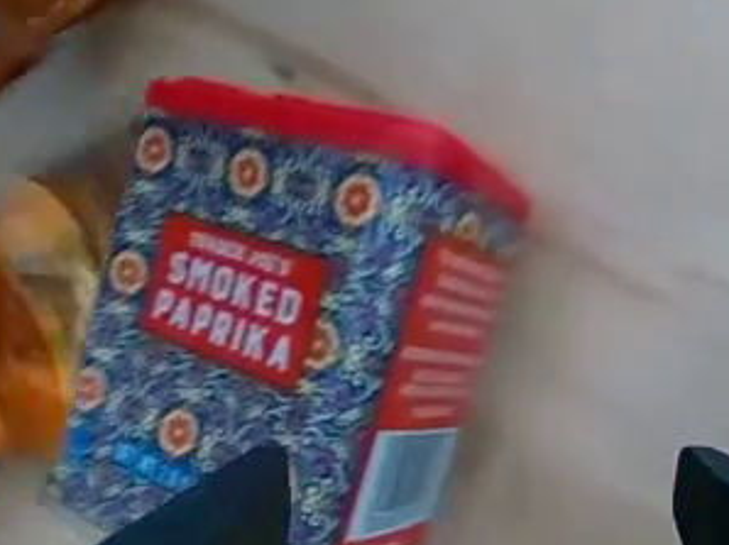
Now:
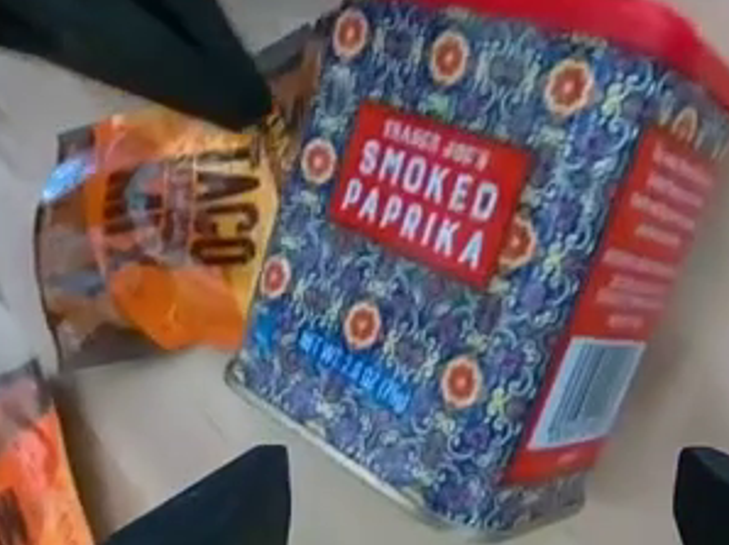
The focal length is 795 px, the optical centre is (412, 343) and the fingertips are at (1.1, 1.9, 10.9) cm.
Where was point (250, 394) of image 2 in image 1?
[65, 511]
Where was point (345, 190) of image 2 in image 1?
[156, 300]
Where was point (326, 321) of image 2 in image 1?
[141, 431]
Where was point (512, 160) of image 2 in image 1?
[311, 267]
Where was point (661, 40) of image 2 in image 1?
[437, 157]
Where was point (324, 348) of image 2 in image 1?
[140, 458]
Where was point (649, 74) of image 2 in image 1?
[428, 187]
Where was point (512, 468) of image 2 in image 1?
out of view
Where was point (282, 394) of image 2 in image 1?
[98, 509]
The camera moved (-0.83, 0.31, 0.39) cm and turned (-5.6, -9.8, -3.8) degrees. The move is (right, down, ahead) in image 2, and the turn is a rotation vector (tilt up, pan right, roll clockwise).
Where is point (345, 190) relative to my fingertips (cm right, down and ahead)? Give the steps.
Match in image 1: (156, 300)
Lens distortion: small
Without the rotation = (156, 300) rotated by (5.6, 9.8, 3.8) degrees = (303, 212)
Shift in x = 303 - 345 = -42 px
Pixels from centre = 303 - 412 = -109 px
Depth = (focal length * move right - pixels from centre * move ahead) / shift = (795 * (-0.83) - (-109) * 0.39) / (-42) = (-659.85 - (-42.51)) / (-42) = -617.34 / (-42) = 14.7 cm
Right of the camera = (x - centre x) * depth / focal length = (345 - 412) * 14.7 / 795 = -1.2 cm
Down from the camera = (y - centre y) * depth / focal length = (190 - 343) * 14.7 / 795 = -2.8 cm
Offset = (right, down, depth) - fingertips = (-1.2, -2.8, 14.7) - (1.1, 1.9, 10.9) = (-2.3, -4.7, 3.8) cm
Is that point where the fingertips would close? no
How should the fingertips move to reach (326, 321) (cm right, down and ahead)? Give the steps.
Match in image 1: (141, 431)
Lens distortion: small
Without the rotation = (141, 431) rotated by (5.6, 9.8, 3.8) degrees = (284, 338)
Shift in x = 284 - 326 = -42 px
Pixels from centre = 284 - 412 = -128 px
Depth = (focal length * move right - pixels from centre * move ahead) / shift = (795 * (-0.83) - (-128) * 0.39) / (-42) = (-659.85 - (-49.92)) / (-42) = -609.93 / (-42) = 14.5 cm
Right of the camera = (x - centre x) * depth / focal length = (326 - 412) * 14.5 / 795 = -1.6 cm
Down from the camera = (y - centre y) * depth / focal length = (321 - 343) * 14.5 / 795 = -0.4 cm
Offset = (right, down, depth) - fingertips = (-1.6, -0.4, 14.5) - (1.1, 1.9, 10.9) = (-2.7, -2.3, 3.6) cm
Is that point where the fingertips would close? no
